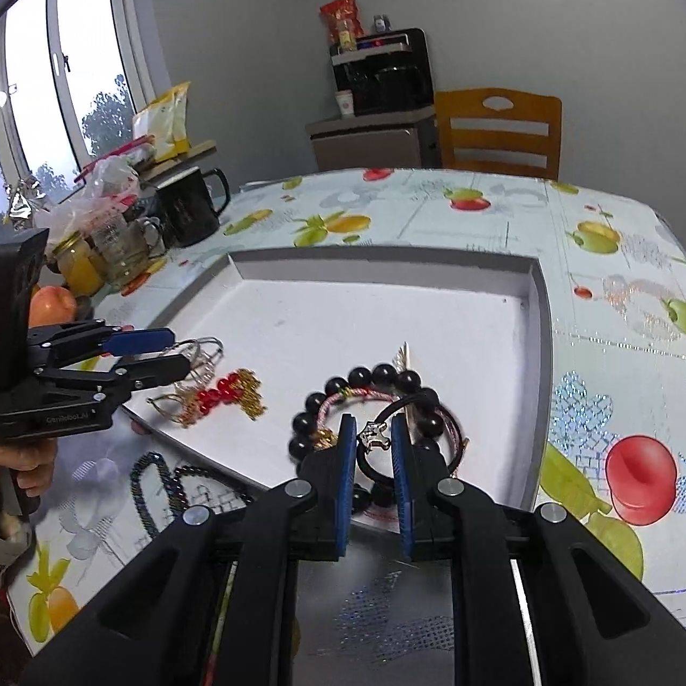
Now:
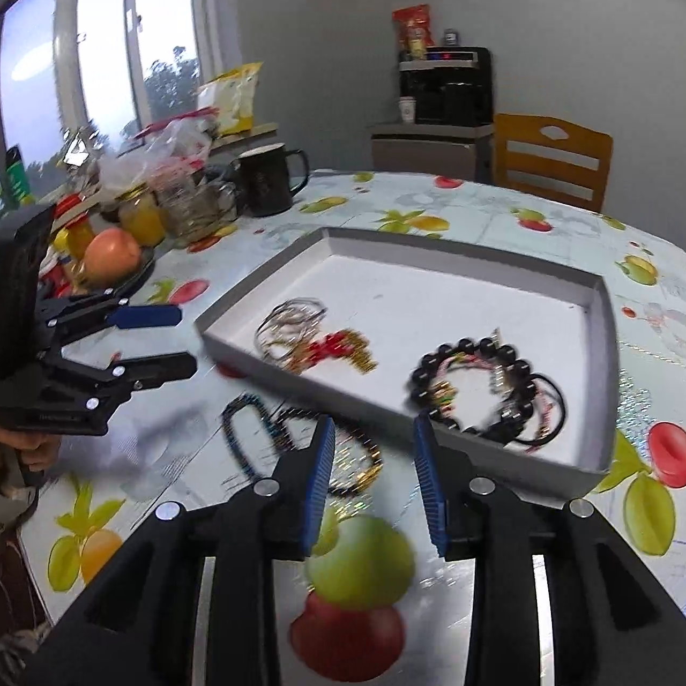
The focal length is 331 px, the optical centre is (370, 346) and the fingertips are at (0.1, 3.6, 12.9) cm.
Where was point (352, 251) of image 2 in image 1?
[260, 273]
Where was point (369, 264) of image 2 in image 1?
[277, 285]
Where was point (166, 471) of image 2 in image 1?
[96, 531]
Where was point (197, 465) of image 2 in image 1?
[117, 525]
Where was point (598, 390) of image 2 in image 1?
[529, 410]
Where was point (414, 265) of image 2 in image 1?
[325, 279]
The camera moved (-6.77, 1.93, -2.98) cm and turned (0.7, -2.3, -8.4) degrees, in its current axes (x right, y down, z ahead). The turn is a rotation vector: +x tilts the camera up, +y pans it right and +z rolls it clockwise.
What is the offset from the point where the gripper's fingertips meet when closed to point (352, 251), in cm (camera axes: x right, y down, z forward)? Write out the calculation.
Match in image 1: (260, 273)
Lens distortion: too large to triangulate
Depth by eye ≈ 34.9 cm
Right of the camera ≈ -1.9 cm
Down from the camera ≈ -10.3 cm
From the fingertips = (right, down, depth) - fingertips = (-1.9, -10.3, 34.9) - (0.1, 3.6, 12.9) = (-2.0, -13.9, 22.0) cm
Between the fingers? no
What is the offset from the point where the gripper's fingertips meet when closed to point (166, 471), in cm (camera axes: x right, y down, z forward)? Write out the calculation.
Match in image 1: (96, 531)
Lens distortion: too large to triangulate
Depth by eye ≈ 17.8 cm
Right of the camera ≈ -13.5 cm
Down from the camera ≈ 8.3 cm
From the fingertips = (right, down, depth) - fingertips = (-13.5, 8.3, 17.8) - (0.1, 3.6, 12.9) = (-13.6, 4.7, 4.9) cm
Between the fingers? no
